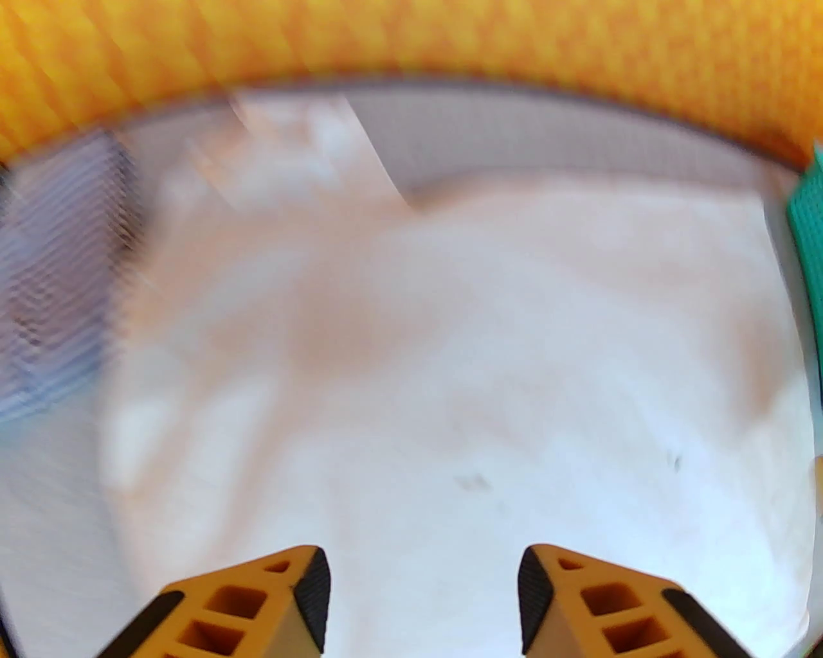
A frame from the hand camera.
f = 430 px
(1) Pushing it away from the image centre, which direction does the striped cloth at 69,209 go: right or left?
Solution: Left
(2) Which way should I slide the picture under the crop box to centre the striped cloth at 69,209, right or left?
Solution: Right
